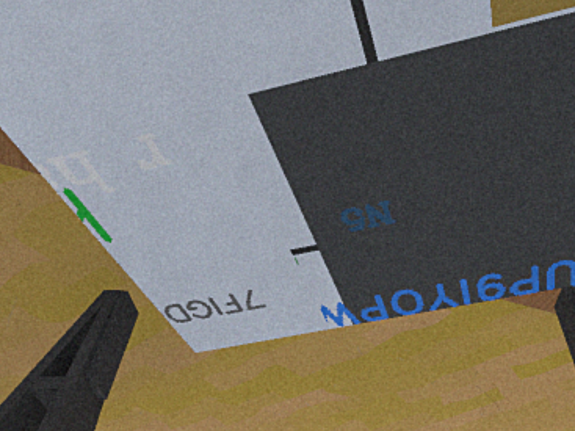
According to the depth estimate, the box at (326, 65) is 72 millimeters from the camera.
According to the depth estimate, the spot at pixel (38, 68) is 78 millimeters from the camera.
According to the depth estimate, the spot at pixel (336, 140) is 80 millimeters from the camera.
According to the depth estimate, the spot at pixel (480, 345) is 167 millimeters from the camera.
